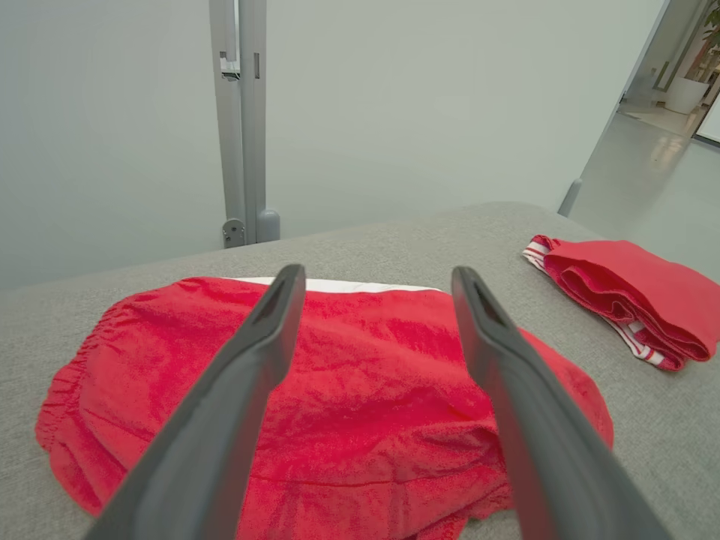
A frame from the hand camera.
**Question:** What's the camera depth reading for the garment seen at 363,389 in centimeters? Just the number.
**Answer:** 18.0

**Question:** Farther one, the surface at 326,214 or the surface at 139,136?
**Answer:** surface at 326,214

**Question:** Any idea how far the surface at 588,131 is from the surface at 509,382 in centimeters? Just the number.
**Answer:** 122.2

**Question:** Any idea how far the garment seen at 363,389 is from the surface at 139,136 in centimeters? Just the number.
**Answer:** 50.8

**Question:** What's the distance to the surface at 96,48 from the camera position in centimeters? Just the number.
**Answer:** 42.1

**Question:** Tell which is farther away: the surface at 85,142 or the surface at 588,131.
**Answer:** surface at 588,131

**Question:** What's the depth to the surface at 427,320 in centimeters? Just the number.
**Answer:** 22.8

**Question:** How far is the surface at 509,382 from where the picture was taken in centimeters? Just the number.
**Answer:** 7.4

